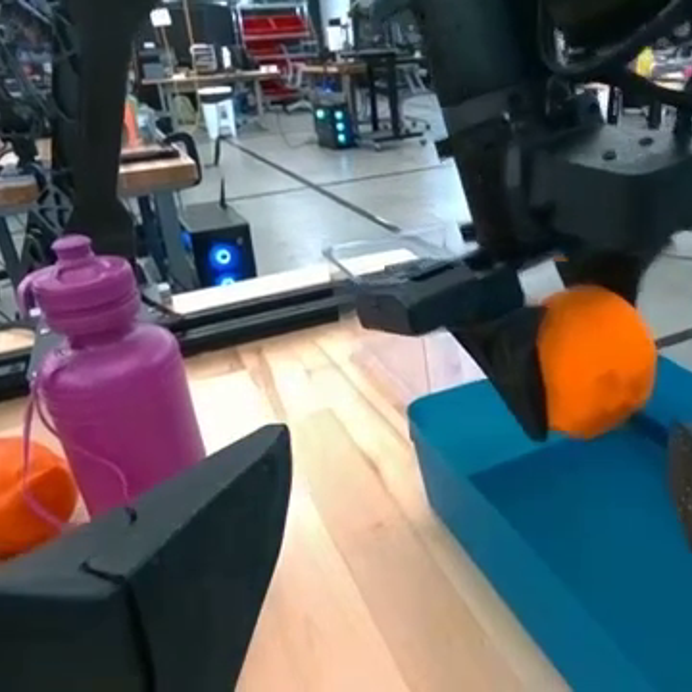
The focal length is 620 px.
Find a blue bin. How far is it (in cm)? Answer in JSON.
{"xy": [556, 508], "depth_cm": 39.7}
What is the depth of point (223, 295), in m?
0.754
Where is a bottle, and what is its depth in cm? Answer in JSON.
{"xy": [112, 391], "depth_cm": 31.4}
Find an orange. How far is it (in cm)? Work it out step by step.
Location: (594, 337)
Endpoints: (597, 287), (597, 435)
Size in the image = 435 − 287 = 148 px
Actual size ≈ 7.3 cm
Depth = focal length × actual size / size in the image = 620 × 7.3 / 148 = 30.6 cm
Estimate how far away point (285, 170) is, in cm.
540.0
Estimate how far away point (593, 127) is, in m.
0.280
